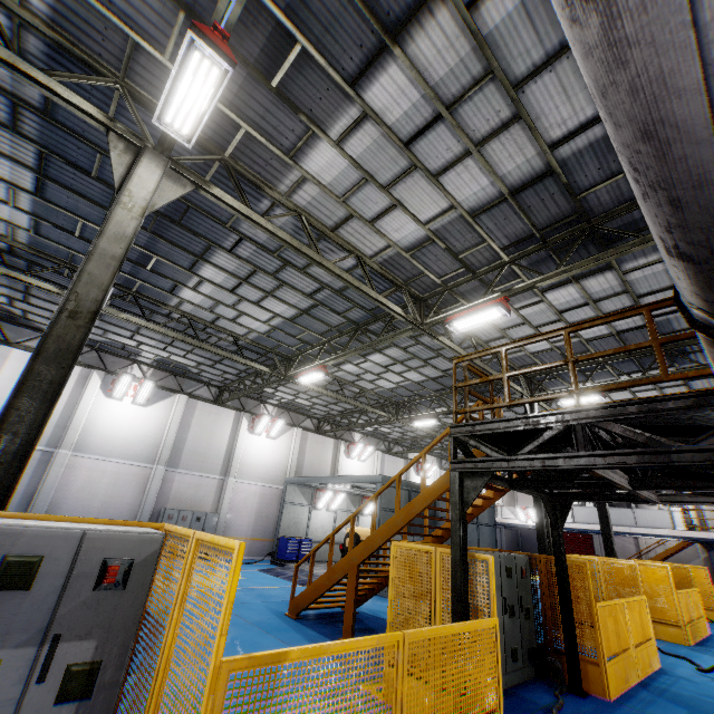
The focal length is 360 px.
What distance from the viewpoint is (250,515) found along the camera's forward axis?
69.2 ft

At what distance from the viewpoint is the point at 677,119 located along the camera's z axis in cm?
71

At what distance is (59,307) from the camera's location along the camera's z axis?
15.7ft

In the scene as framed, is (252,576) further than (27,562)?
Yes

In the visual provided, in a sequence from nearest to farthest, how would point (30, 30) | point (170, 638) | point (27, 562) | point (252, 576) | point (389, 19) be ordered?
point (27, 562) → point (170, 638) → point (389, 19) → point (30, 30) → point (252, 576)

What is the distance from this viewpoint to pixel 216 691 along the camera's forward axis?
8.14ft

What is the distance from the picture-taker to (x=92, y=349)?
17.8 meters

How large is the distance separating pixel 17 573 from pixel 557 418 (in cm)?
597

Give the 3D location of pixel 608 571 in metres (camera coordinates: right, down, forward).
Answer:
(7.28, 6.21, 10.33)

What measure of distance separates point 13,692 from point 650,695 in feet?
33.7

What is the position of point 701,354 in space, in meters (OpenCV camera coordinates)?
(12.35, -0.10, 12.81)

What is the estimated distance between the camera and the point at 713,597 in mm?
16484

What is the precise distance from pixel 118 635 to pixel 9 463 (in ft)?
7.98

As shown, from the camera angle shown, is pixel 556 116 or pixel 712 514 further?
pixel 712 514

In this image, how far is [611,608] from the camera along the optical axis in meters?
7.81

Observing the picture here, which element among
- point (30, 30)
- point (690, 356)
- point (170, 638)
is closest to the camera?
point (170, 638)

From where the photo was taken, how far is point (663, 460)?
4.04m

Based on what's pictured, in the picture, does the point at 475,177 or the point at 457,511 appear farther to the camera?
the point at 475,177

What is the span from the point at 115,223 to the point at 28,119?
172 inches

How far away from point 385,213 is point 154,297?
9376mm

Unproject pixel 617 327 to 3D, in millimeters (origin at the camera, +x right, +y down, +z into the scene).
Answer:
(8619, -978, 11812)

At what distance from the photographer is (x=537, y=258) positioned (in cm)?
931

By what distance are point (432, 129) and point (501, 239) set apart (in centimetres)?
338
